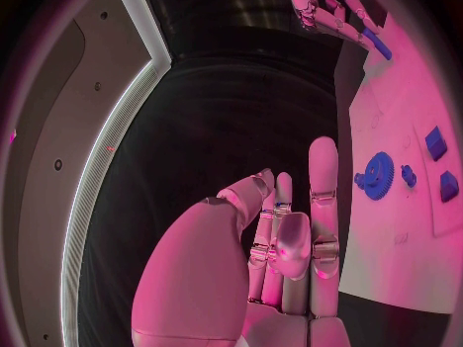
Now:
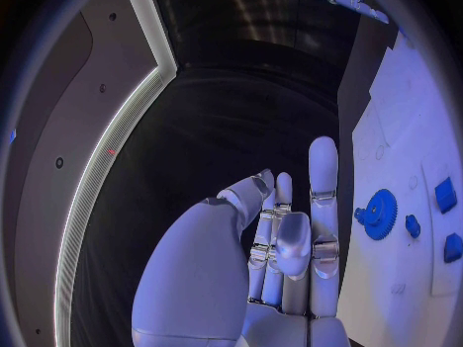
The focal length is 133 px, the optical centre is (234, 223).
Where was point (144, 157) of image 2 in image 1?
[143, 150]
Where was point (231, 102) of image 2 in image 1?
[228, 88]
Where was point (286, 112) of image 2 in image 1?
[283, 95]
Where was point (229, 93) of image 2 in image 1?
[225, 80]
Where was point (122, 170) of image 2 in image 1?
[121, 166]
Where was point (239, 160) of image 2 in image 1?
[239, 144]
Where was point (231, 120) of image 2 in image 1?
[228, 106]
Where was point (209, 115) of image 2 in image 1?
[206, 102]
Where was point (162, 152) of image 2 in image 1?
[161, 143]
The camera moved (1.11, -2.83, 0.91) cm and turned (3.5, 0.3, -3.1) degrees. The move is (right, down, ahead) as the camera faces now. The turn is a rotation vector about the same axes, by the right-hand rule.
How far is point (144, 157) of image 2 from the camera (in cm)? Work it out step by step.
Match in image 1: (143, 150)
Lens distortion: too large to triangulate
Estimated depth: about 79.9 cm
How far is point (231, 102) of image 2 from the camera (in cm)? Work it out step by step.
Match in image 1: (228, 88)
Lens distortion: too large to triangulate
Estimated depth: about 74.2 cm
